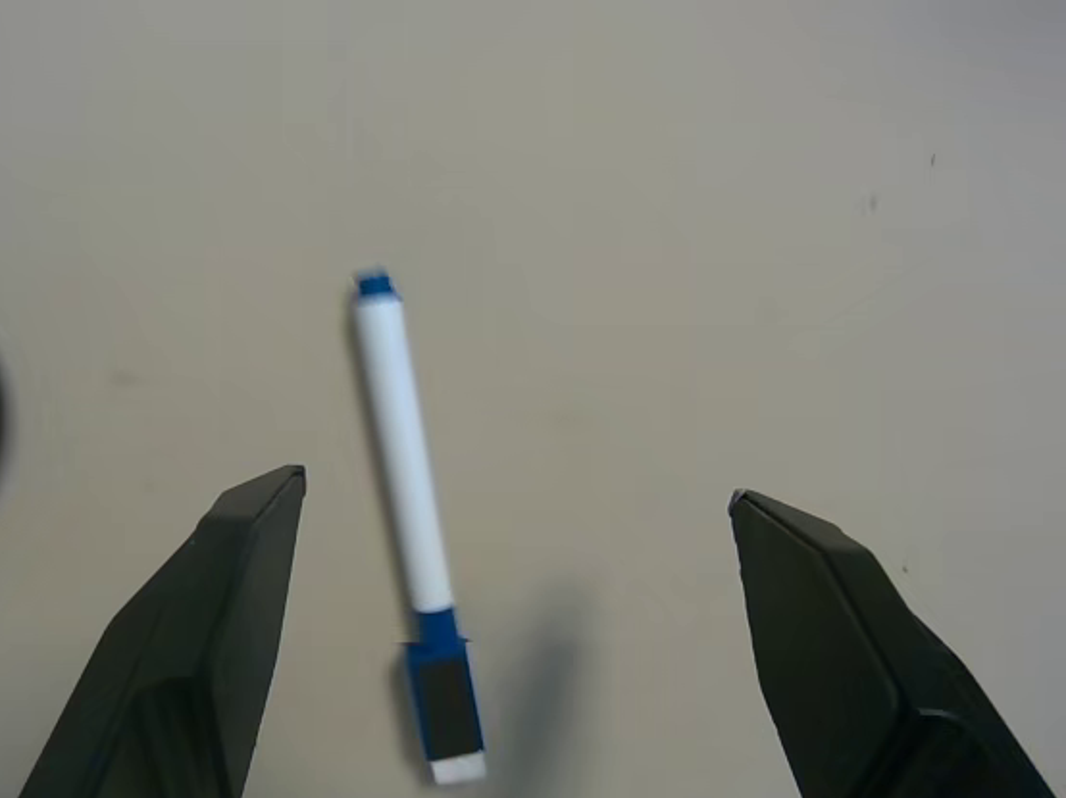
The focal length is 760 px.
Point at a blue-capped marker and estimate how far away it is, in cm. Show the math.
Location: (439, 673)
Endpoints: (368, 273), (458, 780)
Apparent size = sqrt((458 - 368)**2 + (780 - 273)**2) = 515 px
Physical size ~ 11.7 cm
Distance = focal length * physical size / apparent size = 760 * 11.7 / 515 = 17.3 cm
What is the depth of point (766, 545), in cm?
10.9
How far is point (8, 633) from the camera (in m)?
0.166
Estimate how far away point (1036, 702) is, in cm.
18.5
